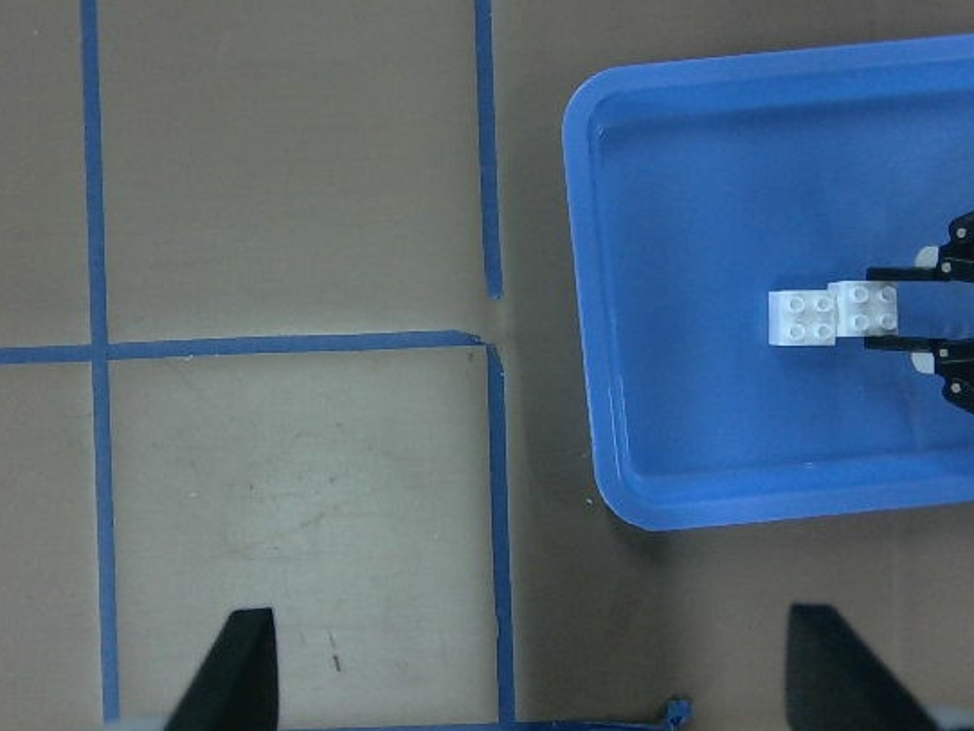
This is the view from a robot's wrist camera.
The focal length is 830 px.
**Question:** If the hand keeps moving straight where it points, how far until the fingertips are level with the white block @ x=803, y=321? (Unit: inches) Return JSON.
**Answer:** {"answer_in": 13.1}

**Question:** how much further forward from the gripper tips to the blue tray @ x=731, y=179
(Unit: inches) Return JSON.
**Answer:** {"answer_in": 14.2}

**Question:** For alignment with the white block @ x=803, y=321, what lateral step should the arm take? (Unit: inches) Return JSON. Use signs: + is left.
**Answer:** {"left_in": -7.0}

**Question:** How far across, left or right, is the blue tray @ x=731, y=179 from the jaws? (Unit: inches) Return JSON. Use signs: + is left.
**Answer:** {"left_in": -5.6}

